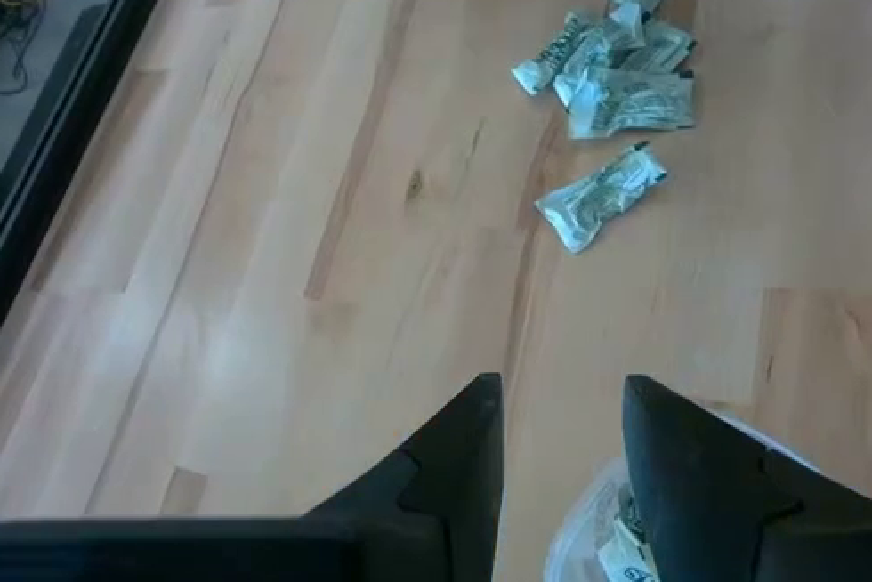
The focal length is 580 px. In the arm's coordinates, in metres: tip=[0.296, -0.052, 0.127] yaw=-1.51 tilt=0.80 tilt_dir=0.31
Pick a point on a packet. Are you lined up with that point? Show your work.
Packet: pixel (600, 196)
Where the gripper would land, going straight down: (621, 477)
Error right in the image ≈ 0.001 m
Error up in the image ≈ 0.118 m
Image right, in the arm's axes = (cos(yaw), sin(yaw)) = (cos(-1.51), sin(-1.51)) = (0.061, -0.998)
Image up, in the arm's axes = (-sin(yaw), cos(yaw)) = (0.998, 0.061)
Move = error right × image right + error up × image up = 0.001 × (0.061, -0.998) + 0.118 × (0.998, 0.061) = (0.118, 0.006) m
New position = tip + move = (0.296, -0.052) + (0.118, 0.006) = (0.414, -0.046) m
Length of the move = √(0.118² + 0.006²) = 0.118 m
Lined up (within 0.02 m)? 0.118 ≥ 0.02, so no
